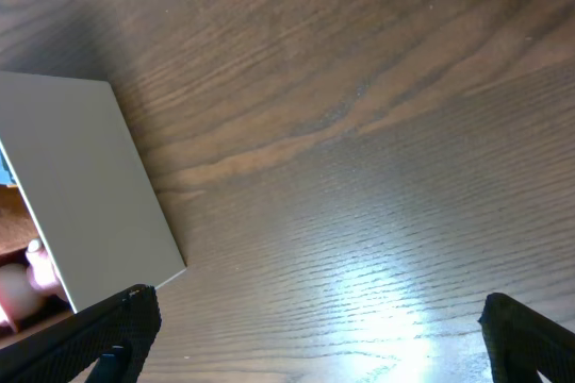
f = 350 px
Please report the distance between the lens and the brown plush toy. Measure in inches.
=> 11.7 inches
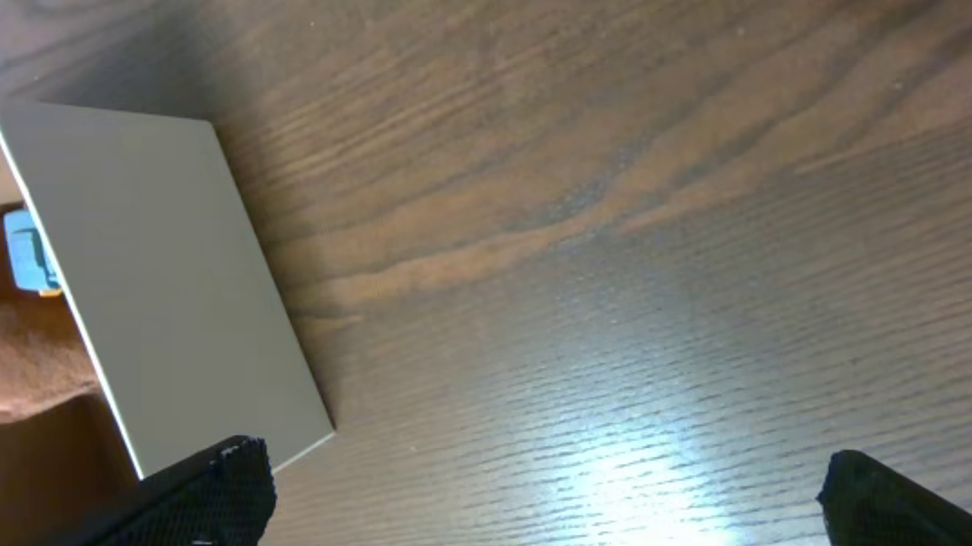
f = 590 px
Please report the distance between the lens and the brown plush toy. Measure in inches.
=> 12.0 inches
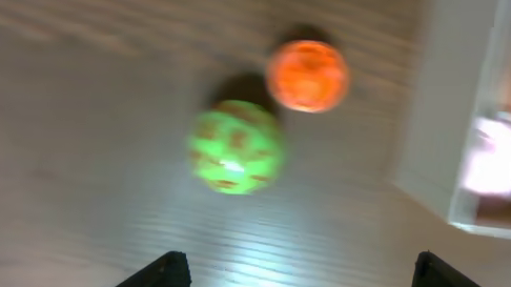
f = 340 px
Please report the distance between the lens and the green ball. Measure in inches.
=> 8.5 inches
